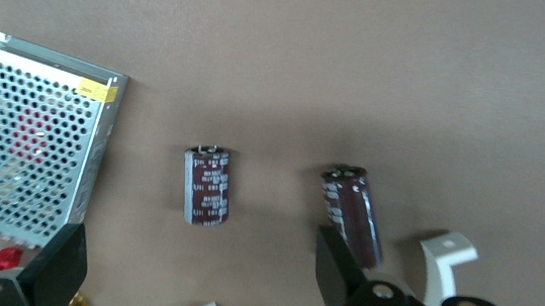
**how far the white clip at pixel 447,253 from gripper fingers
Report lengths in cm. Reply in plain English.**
Distance from the claw tips to the white clip at pixel 447,253 is estimated at 17.9 cm.

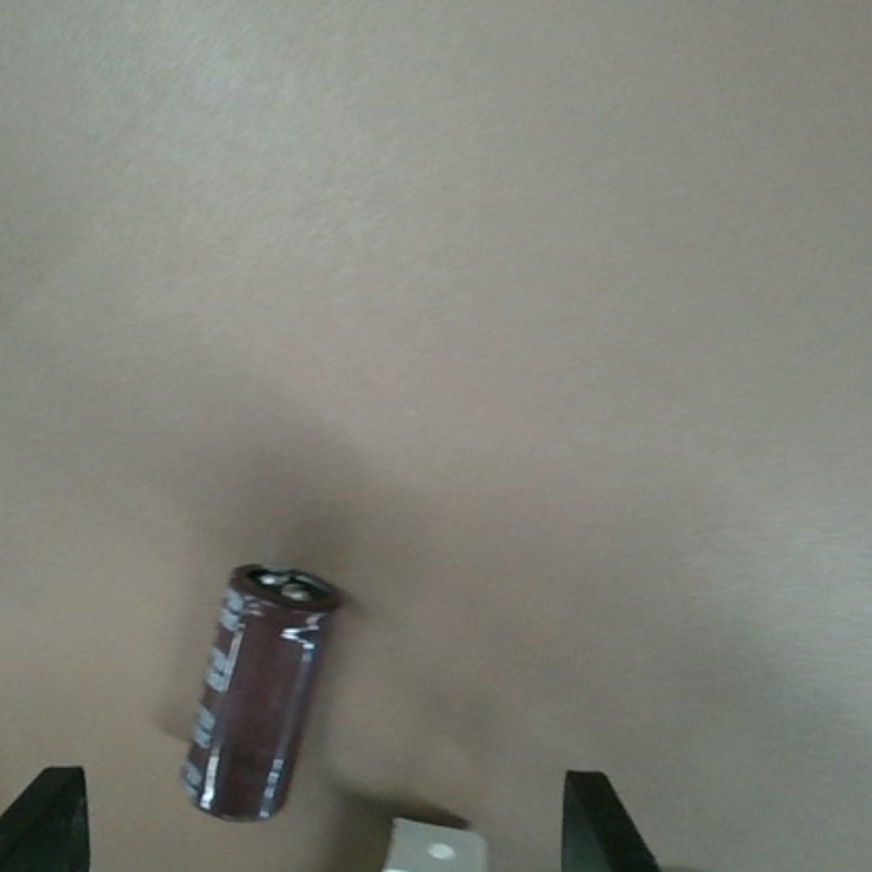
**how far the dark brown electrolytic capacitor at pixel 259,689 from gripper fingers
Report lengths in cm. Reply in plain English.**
Distance from the claw tips to the dark brown electrolytic capacitor at pixel 259,689 is estimated at 4.7 cm.

